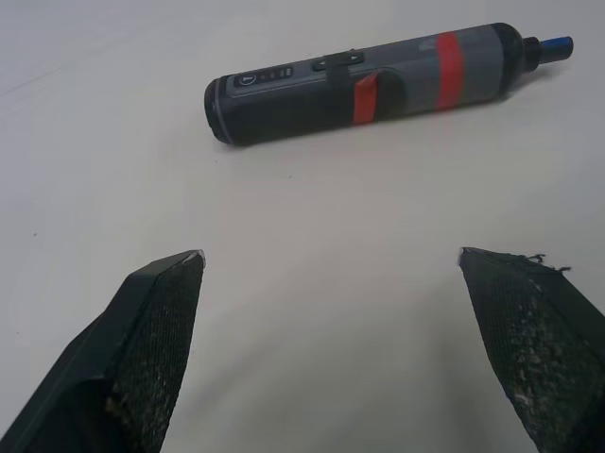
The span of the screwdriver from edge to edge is 3.2 cm.
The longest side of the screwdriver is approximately 17.0 cm.
